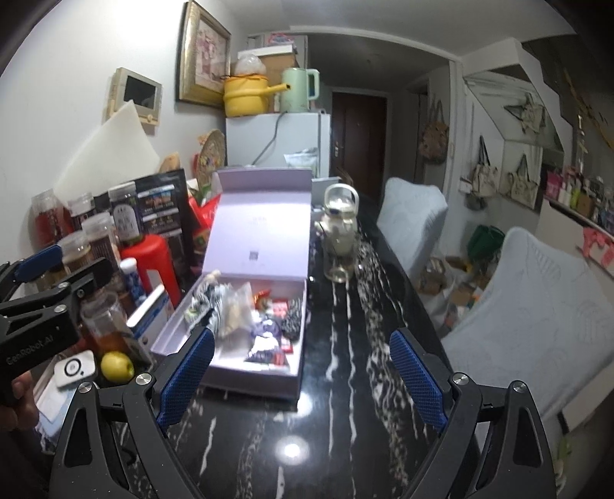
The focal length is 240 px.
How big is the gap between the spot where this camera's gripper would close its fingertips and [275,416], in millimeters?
224

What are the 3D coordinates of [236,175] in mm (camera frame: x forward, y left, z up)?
(519, 158, 204)

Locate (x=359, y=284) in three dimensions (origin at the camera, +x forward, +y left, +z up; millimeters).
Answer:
(552, -135, -54)

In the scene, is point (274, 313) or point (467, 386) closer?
point (467, 386)

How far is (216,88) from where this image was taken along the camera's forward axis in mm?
856

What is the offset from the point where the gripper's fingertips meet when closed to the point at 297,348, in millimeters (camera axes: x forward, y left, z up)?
(245, 10, -109)

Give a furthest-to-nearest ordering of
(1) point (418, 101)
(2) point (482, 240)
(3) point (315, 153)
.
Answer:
(1) point (418, 101), (2) point (482, 240), (3) point (315, 153)

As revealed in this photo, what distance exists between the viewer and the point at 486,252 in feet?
5.231

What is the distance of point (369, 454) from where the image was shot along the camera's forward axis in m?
0.213

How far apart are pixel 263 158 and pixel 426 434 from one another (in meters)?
1.172

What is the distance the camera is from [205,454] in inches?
8.01

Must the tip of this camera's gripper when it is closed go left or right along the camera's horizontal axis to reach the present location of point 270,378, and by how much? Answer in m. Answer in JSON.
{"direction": "left", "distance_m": 0.043}

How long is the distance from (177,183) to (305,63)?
1604 millimetres

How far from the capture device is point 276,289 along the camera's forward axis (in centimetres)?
47.6

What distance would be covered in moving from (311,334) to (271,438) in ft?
0.668

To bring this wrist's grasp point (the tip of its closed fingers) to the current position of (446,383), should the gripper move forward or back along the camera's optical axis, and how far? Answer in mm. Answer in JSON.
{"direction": "back", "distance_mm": 62}

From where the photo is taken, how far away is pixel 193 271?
21.51 inches

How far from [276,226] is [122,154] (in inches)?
18.66

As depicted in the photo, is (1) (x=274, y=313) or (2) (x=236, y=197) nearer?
(1) (x=274, y=313)

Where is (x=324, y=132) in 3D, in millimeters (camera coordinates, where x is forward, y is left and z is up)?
(1001, -102, 615)

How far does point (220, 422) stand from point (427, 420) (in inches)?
11.38

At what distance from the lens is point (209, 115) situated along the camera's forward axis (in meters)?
0.937

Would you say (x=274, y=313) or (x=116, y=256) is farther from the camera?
(x=274, y=313)

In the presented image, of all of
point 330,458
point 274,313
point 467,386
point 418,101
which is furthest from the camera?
point 418,101

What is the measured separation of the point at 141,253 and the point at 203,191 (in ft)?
1.390

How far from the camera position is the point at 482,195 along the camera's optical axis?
1.548 m

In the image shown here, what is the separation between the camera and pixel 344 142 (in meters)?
3.571
